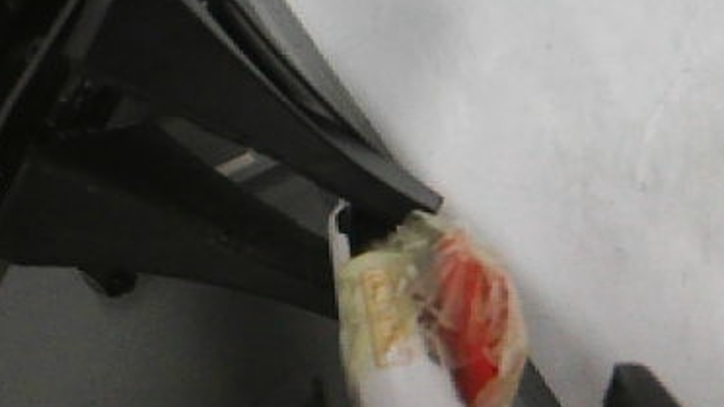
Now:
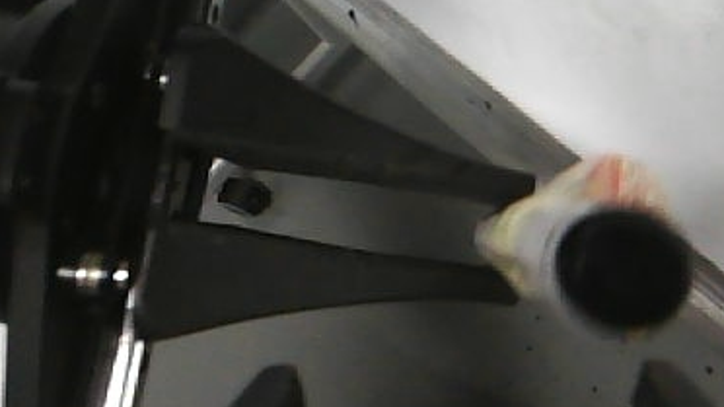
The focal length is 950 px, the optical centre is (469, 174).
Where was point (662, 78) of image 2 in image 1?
[629, 302]
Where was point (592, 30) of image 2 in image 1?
[577, 236]
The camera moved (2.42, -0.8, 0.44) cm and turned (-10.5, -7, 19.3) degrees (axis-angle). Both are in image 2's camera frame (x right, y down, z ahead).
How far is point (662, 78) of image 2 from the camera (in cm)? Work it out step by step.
Match in image 1: (629, 302)
Lens distortion: small
Without the rotation = (629, 302) rotated by (10.5, 7, -19.3) degrees = (754, 50)
Shift in x = 754 − 662 = 92 px
Pixels from centre = 754 − 469 = 285 px
Depth = (focal length × move right − pixels from centre × move ahead) / shift = (950 × 2.42 − 285 × 0.44) / 92 = (2299 − 125.4) / 92 = 2173.6 / 92 = 23.6 cm
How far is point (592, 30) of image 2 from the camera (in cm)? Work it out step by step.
Match in image 1: (577, 236)
Lens distortion: small
Without the rotation = (577, 236) rotated by (10.5, 7, -19.3) degrees = (682, 3)
Shift in x = 682 − 592 = 90 px
Pixels from centre = 682 − 469 = 213 px
Depth = (focal length × move right − pixels from centre × move ahead) / shift = (950 × 2.42 − 213 × 0.44) / 90 = (2299 − 93.72) / 90 = 2205.28 / 90 = 24.5 cm
